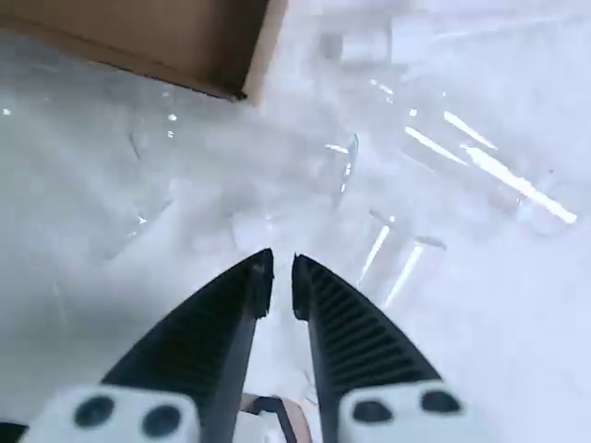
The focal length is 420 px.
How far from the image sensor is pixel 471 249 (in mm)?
231

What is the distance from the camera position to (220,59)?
0.20m

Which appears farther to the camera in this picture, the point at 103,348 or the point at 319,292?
the point at 103,348

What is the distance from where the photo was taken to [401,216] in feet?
0.74

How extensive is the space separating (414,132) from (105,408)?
186 mm

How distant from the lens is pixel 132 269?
23.1 cm

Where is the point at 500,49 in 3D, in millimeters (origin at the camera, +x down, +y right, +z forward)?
(-84, 96, 205)

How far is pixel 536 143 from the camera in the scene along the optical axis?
0.22 m

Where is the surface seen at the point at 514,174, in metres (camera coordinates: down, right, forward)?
(-0.025, 0.111, 0.221)

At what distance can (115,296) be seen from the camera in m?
0.23

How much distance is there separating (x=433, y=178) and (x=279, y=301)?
108 mm

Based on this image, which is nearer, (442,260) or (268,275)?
(268,275)

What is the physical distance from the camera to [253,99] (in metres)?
0.21

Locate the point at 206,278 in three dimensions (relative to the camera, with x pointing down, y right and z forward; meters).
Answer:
(0.032, -0.055, 0.235)

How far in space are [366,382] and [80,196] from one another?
7.67 inches

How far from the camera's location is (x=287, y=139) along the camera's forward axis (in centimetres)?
21.6

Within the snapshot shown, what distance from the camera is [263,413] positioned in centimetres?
24.6

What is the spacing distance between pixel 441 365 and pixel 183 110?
0.20 metres

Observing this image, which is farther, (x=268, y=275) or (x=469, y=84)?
(x=469, y=84)

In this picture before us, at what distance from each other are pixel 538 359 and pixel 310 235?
159 millimetres

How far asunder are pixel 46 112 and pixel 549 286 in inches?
11.27
